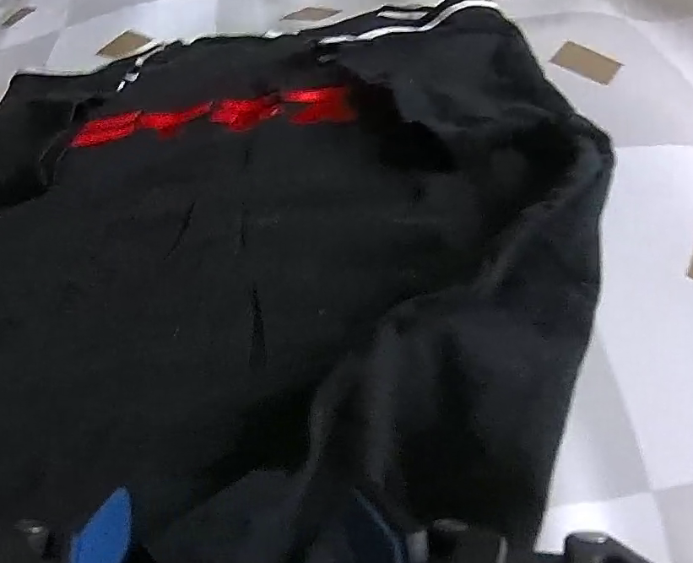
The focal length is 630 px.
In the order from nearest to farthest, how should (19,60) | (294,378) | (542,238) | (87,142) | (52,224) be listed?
(294,378)
(542,238)
(52,224)
(87,142)
(19,60)

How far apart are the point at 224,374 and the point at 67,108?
22.0 cm

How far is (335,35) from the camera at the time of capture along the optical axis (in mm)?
409

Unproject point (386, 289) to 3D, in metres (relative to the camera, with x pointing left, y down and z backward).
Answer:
(-0.016, 0.003, -0.259)

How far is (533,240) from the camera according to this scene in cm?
27.1

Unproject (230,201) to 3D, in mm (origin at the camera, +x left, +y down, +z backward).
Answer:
(56, -40, -303)

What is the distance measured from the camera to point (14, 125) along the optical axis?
0.36m

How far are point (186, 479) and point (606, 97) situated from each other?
326 millimetres

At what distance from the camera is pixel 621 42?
0.42 meters

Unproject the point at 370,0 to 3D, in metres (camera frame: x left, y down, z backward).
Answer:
(-0.030, -0.259, -0.541)

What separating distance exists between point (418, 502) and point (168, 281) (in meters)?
0.15

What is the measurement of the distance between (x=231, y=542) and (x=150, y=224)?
0.17 m

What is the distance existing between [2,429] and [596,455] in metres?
0.23

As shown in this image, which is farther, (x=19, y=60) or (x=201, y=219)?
(x=19, y=60)

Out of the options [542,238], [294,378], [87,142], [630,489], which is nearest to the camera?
[630,489]

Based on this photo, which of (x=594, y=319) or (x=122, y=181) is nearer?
(x=594, y=319)

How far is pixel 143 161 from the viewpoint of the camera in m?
0.33

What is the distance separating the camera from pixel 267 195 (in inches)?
11.99

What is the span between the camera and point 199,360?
0.24 metres

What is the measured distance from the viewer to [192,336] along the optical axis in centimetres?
25.0

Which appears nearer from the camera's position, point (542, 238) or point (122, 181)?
point (542, 238)

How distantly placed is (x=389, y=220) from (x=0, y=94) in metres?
0.42

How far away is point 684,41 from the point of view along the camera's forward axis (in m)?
0.43
